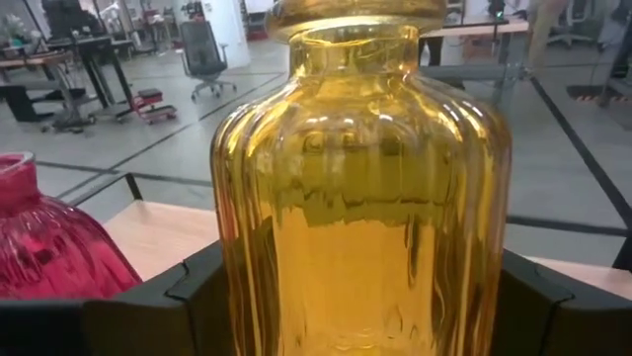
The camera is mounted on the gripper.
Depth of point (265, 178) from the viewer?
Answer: 67 millimeters
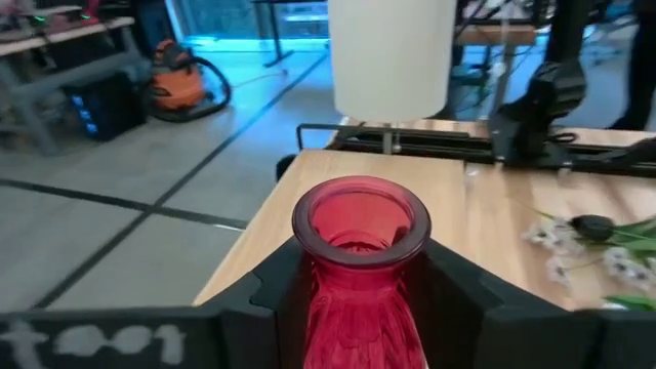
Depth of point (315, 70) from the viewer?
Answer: 4195 millimeters
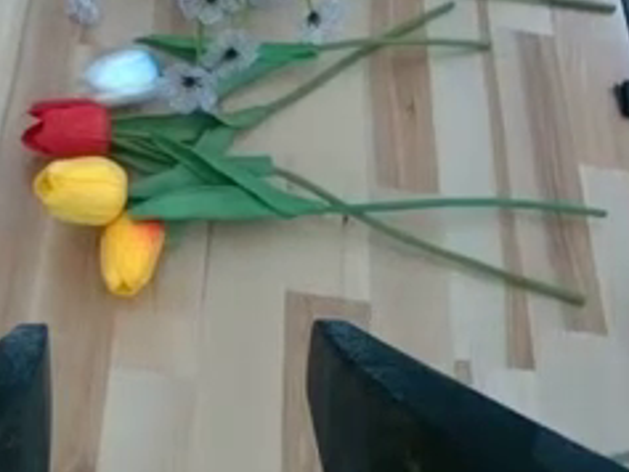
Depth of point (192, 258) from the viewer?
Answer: 462 millimeters
